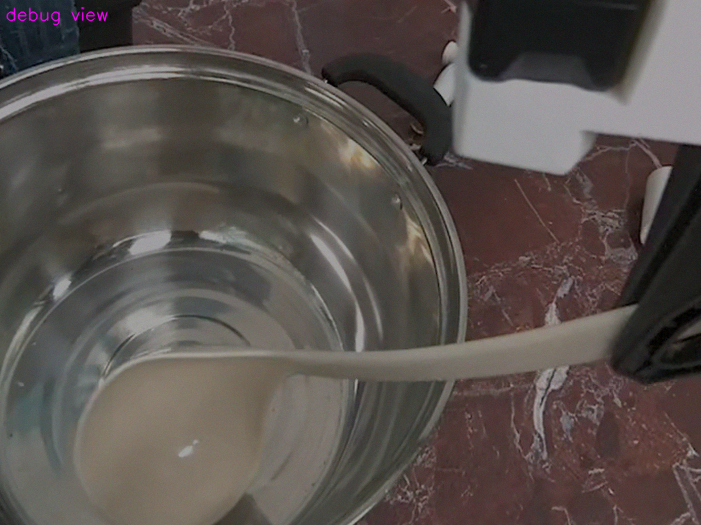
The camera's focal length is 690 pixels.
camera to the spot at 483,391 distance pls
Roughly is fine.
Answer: About 42 centimeters
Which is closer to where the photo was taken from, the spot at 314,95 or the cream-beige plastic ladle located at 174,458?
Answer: The cream-beige plastic ladle located at 174,458
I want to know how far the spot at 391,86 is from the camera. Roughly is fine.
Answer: About 38 centimeters
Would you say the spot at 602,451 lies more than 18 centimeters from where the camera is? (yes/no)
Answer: Yes
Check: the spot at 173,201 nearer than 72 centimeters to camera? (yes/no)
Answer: Yes
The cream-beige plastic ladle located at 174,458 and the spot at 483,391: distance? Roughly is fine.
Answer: About 19 centimeters
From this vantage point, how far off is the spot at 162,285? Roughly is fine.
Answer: About 42 centimeters
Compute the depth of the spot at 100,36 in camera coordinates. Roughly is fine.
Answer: About 43 centimeters
